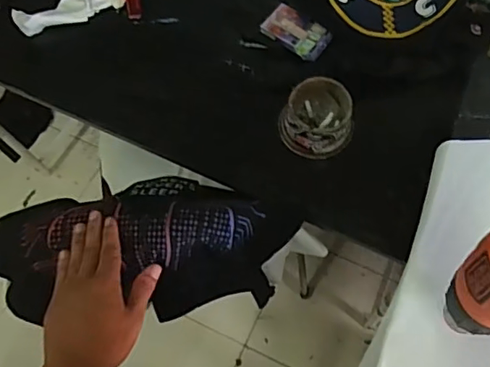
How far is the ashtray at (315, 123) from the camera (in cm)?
70.6
